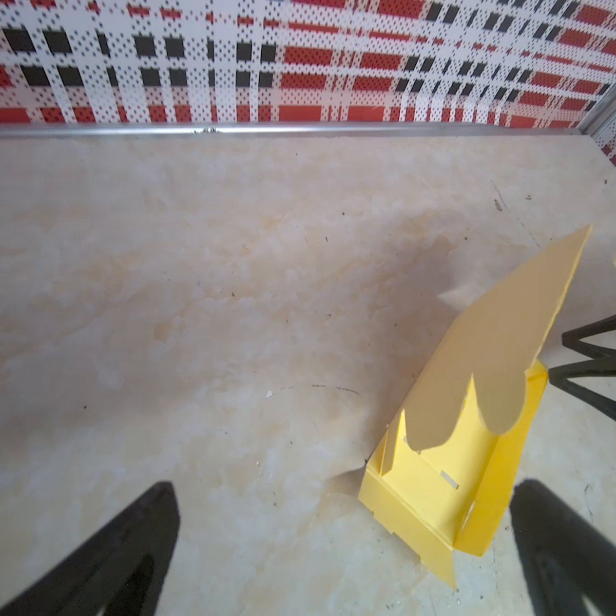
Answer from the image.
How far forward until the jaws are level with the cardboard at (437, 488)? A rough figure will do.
15 cm
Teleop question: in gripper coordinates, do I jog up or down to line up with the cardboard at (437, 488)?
down
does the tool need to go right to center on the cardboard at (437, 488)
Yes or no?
yes
